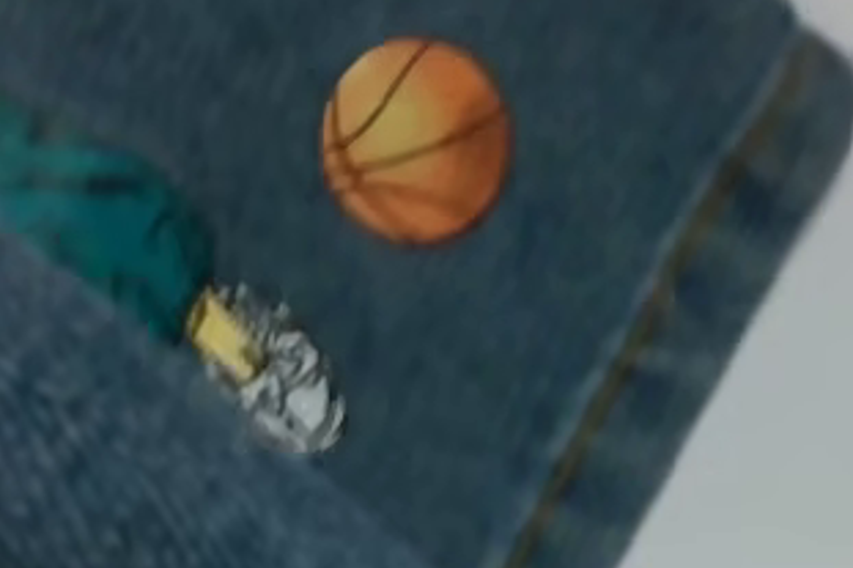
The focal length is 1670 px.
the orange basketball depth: 0.242 m
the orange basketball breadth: 0.028 m
